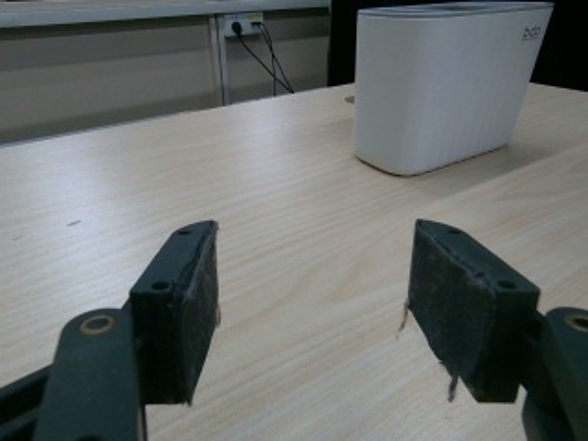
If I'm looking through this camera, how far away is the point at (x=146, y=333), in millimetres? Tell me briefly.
The point at (x=146, y=333) has a depth from the camera of 71 mm.
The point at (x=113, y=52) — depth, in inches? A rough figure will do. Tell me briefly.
The point at (x=113, y=52) is at a depth of 51 in.
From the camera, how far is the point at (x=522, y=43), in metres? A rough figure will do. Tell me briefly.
From the viewpoint of this photo, the point at (x=522, y=43) is 0.30 m away.
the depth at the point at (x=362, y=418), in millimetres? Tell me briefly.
The distance between the lens and the point at (x=362, y=418) is 140 mm.
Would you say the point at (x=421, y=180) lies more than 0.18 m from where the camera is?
Yes.
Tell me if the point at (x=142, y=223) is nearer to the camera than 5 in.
No.
